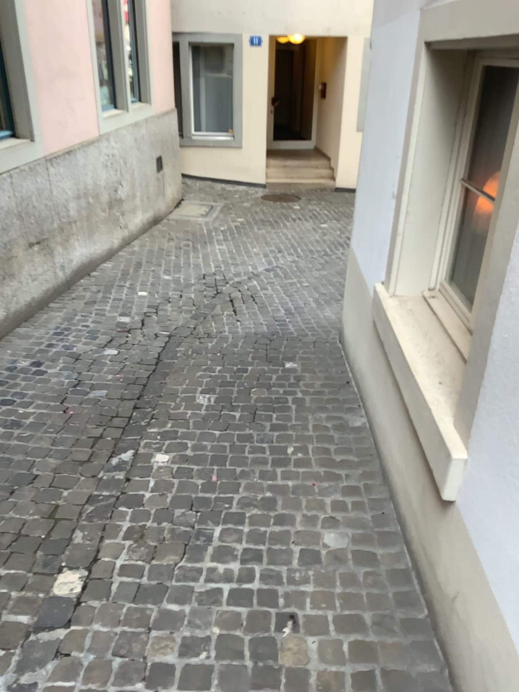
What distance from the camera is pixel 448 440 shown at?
1650 mm

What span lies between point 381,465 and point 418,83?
1.64m

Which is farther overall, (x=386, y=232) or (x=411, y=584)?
(x=386, y=232)

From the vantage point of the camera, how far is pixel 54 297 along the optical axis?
4789 millimetres

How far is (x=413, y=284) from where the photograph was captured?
261 cm

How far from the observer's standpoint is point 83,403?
3.26 metres

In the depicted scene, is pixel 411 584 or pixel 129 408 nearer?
pixel 411 584

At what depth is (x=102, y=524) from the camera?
2309mm

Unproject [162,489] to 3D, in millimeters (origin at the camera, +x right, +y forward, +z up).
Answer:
(-426, 2539, -667)

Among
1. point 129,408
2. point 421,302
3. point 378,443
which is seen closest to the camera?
point 421,302

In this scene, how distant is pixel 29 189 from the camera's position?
437 cm

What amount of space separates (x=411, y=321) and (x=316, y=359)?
1513 millimetres

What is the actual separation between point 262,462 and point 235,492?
0.86 ft

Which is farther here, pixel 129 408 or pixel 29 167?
pixel 29 167

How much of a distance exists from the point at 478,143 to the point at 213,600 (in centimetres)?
204

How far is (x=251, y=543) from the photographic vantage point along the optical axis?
2.21m

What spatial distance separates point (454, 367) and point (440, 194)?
2.80 ft

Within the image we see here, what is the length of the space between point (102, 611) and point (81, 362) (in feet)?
6.91

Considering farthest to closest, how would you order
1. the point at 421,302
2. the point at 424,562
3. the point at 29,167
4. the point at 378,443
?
the point at 29,167
the point at 378,443
the point at 421,302
the point at 424,562

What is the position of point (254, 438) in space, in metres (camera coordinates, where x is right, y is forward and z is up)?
(-0.02, 2.94, -0.51)

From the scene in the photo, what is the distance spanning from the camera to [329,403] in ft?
10.7

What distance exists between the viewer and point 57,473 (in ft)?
8.63

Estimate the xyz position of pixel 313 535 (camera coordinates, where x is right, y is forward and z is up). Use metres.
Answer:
(0.22, 2.25, -0.77)
